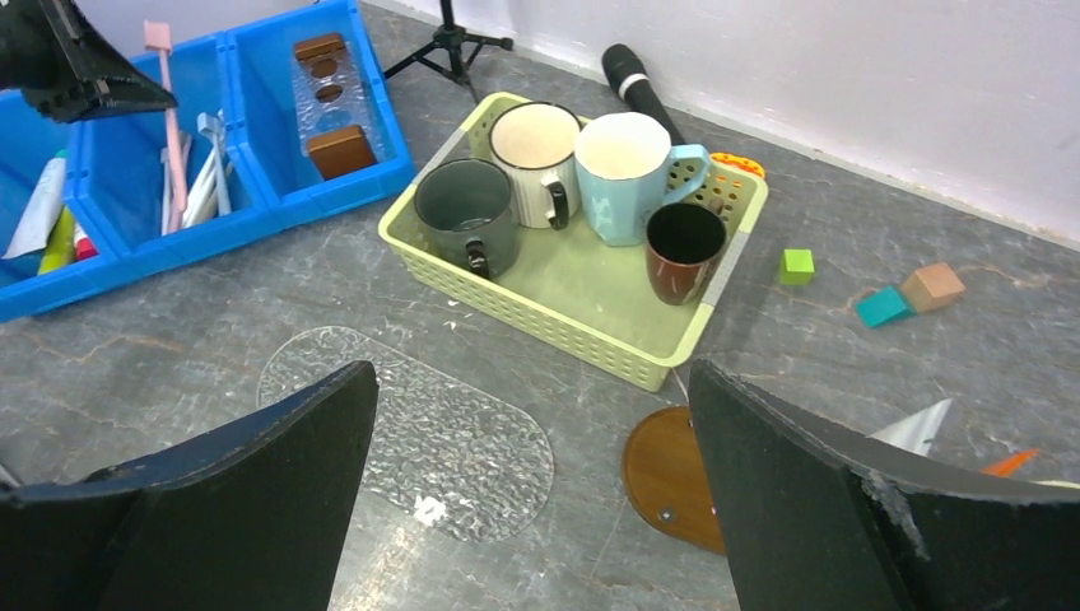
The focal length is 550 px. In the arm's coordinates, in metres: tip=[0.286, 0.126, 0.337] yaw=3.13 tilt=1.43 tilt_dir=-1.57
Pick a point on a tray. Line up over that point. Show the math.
Tray: pixel (670, 476)
Going straight down, the gripper lands at: (569, 543)
Gap right in the image ~ 0.080 m
Gap up in the image ~ 0.043 m
Image right, in the arm's axes = (cos(yaw), sin(yaw)) = (cos(3.13), sin(3.13)) = (-1.000, 0.012)
Image up, in the arm's axes = (-sin(yaw), cos(yaw)) = (-0.012, -1.000)
Move = gap right * image right + gap up * image up = 0.080 * (-1.000, 0.012) + 0.043 * (-0.012, -1.000) = (-0.081, -0.042) m
New position = tip + move = (0.286, 0.126) + (-0.081, -0.042) = (0.205, 0.084) m
Distance to move = sqrt((-0.081)**2 + (-0.042)**2) = 0.091 m
Lined up before the move (within 0.02 m)? 0.091 >= 0.02, so no
